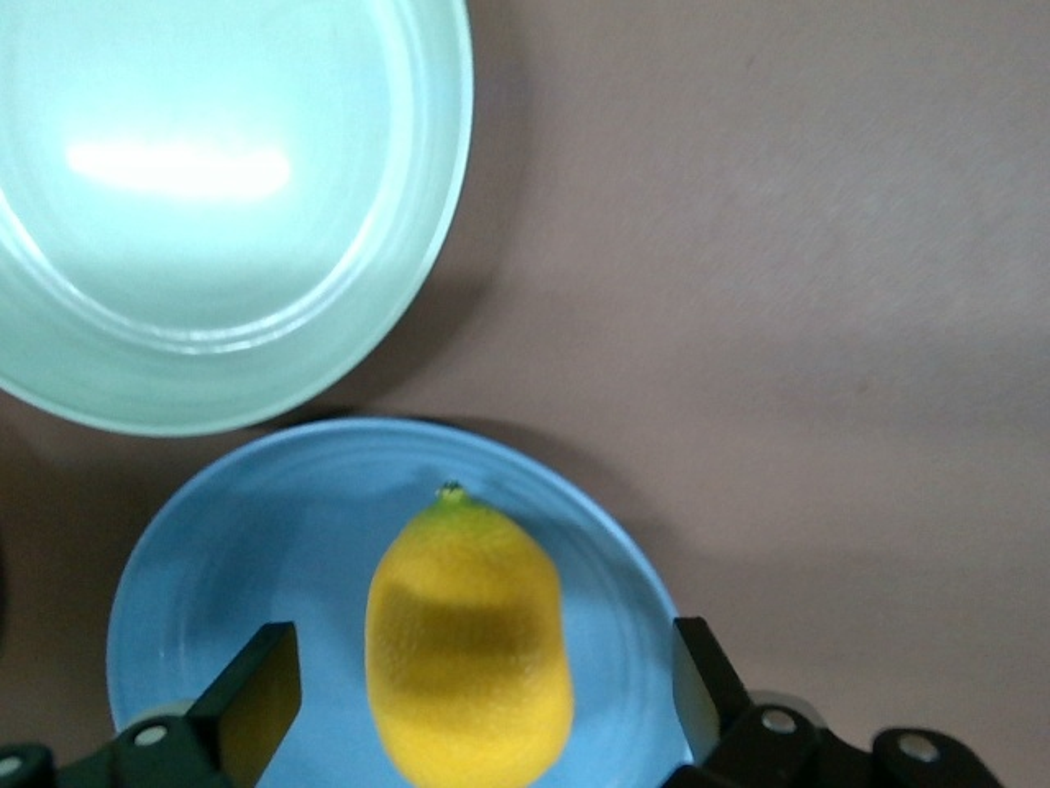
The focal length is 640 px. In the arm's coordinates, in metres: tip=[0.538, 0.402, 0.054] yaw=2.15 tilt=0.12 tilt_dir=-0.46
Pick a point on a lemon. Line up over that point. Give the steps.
Lemon: pixel (468, 667)
Spot straight below the gripper: (488, 624)
Error right in the picture ≈ -0.005 m
Error up in the picture ≈ -0.009 m
Picture right, in the arm's axes = (cos(yaw), sin(yaw)) = (cos(2.15), sin(2.15)) = (-0.547, 0.837)
Picture up, in the arm's axes = (-sin(yaw), cos(yaw)) = (-0.837, -0.547)
Move = error right * picture right + error up * picture up = -0.005 * (-0.547, 0.837) + (-0.009) * (-0.837, -0.547) = (0.010, 0.001) m
New position = tip + move = (0.538, 0.402) + (0.010, 0.001) = (0.548, 0.403) m
Distance to move = sqrt(0.010^2 + 0.001^2) = 0.010 m
Lined up already (within 0.02 m)? 0.010 < 0.02, so yes
